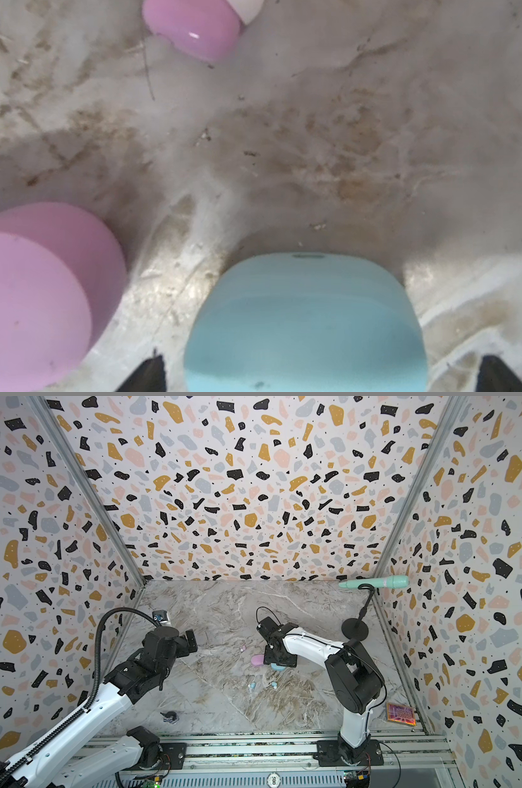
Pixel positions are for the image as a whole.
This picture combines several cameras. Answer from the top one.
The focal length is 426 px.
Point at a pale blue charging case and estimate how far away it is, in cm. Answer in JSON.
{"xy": [301, 355], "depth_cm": 10.0}
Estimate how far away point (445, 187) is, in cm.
11.5
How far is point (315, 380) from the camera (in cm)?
10.1
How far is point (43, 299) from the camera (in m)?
0.10
